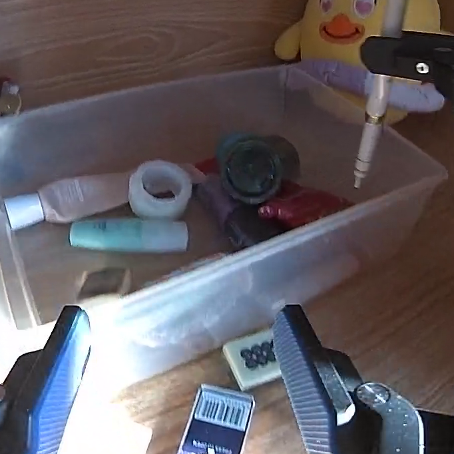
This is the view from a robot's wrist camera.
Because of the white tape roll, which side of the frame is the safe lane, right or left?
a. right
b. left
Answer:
a
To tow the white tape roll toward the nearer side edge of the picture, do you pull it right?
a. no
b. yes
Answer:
a
